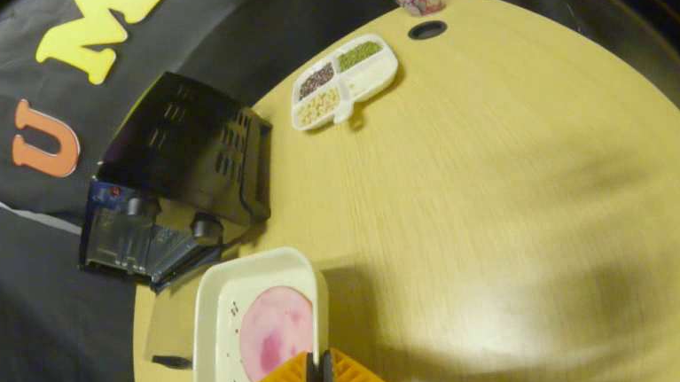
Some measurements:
I'm trying to figure out if the counter at pixel [498, 210] or the oven at pixel [179, 175] is closer to the camera. Which?
The counter.
Camera distance of the spot at [316, 77]?
Approximately 0.371 metres.
The plate at pixel [214, 334] vs the spot at [99, 261]: is the first one nearer the camera? Write 1 for yes and 0 for no.
1
Looking at this photo, is the spot at [515, 238] farther from the camera than the spot at [327, 272]? Write 1 for yes and 0 for no.
0
